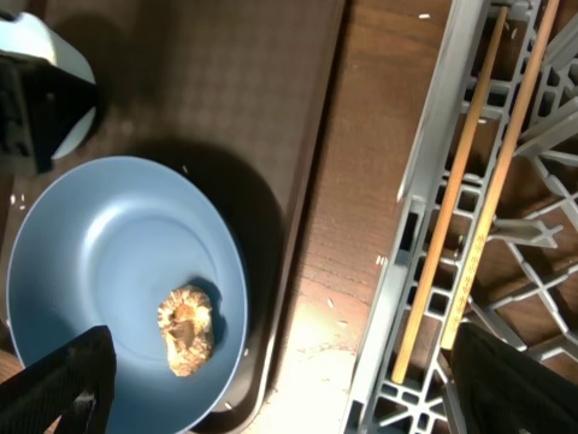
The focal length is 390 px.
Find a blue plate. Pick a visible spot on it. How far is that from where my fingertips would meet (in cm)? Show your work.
Where the fingertips would meet: pixel (285, 358), depth ~ 9.5 cm
Blue plate: pixel (125, 235), depth ~ 32.1 cm
Ahead = object depth - fingertip depth = 32.1 - 9.5 = 22.6 cm
Right of the fingertips ~ -13.2 cm
Down from the fingertips ~ -1.8 cm
Total distance = sqrt(ahead**2 + right**2 + down**2) = sqrt(22.6**2 + (-13.2)**2 + (-1.8)**2) = 26.2 cm
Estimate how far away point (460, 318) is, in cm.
24.2
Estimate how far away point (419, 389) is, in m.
0.247
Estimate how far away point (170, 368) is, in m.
0.308
